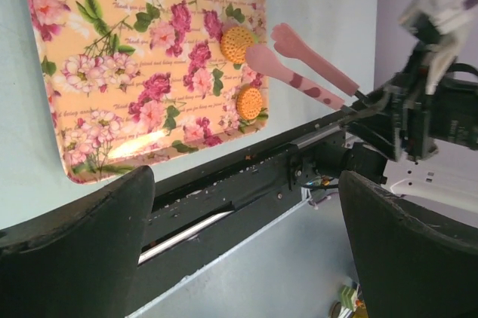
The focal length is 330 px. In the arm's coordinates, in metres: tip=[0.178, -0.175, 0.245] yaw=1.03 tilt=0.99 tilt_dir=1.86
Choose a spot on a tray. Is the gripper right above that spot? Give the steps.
Tray: pixel (131, 18)
Spot straight below the gripper: (69, 120)
Gap right in the picture ≈ 0.071 m
Gap up in the picture ≈ 0.100 m
Picture right, in the arm's axes = (cos(yaw), sin(yaw)) = (cos(1.03), sin(1.03)) = (0.515, 0.857)
Picture up, in the arm's axes = (-sin(yaw), cos(yaw)) = (-0.857, 0.515)
Move = gap right × picture right + gap up × picture up = 0.071 × (0.515, 0.857) + 0.100 × (-0.857, 0.515) = (-0.049, 0.112) m
Goal = tip + move = (0.178, -0.175) + (-0.049, 0.112) = (0.129, -0.063) m
Length of the move = √((-0.049)² + 0.112²) = 0.122 m
Lined up (within 0.02 m)? 0.122 ≥ 0.02, so no
